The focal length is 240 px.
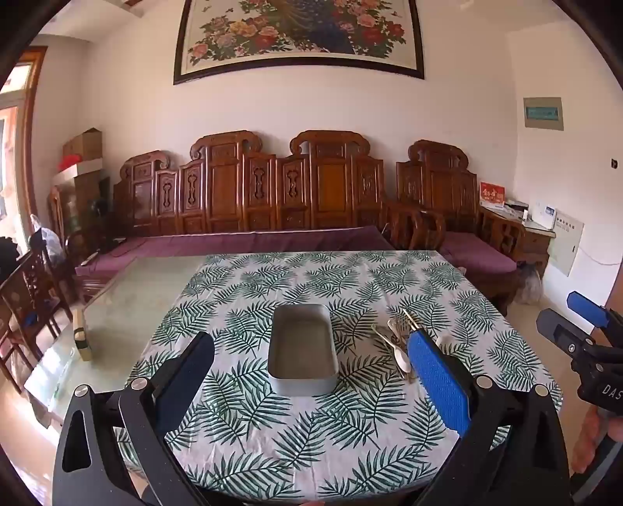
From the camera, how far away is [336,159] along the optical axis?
56.73 inches

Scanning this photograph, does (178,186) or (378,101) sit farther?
(178,186)

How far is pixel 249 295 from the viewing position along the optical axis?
66.7 cm

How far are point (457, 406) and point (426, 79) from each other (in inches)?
77.96

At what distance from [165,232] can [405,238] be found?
159.5cm

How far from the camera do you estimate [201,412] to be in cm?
32.9

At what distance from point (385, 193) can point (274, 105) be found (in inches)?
37.57

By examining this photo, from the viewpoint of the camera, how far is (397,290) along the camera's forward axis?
68.2 centimetres

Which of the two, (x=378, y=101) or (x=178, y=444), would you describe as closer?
(x=178, y=444)

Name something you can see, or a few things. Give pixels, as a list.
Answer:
- glass-topped table (129, 311)

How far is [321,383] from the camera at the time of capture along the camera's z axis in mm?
363

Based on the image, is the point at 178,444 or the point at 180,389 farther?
the point at 178,444

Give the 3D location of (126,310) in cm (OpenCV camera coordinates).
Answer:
(-56.9, 13.9, 56.9)

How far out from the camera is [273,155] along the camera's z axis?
143.3cm

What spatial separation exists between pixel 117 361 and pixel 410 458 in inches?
24.73

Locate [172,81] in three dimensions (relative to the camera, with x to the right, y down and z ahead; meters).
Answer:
(-1.035, -1.371, 1.157)

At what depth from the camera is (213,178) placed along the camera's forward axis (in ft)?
4.761

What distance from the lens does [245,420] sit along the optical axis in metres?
0.328
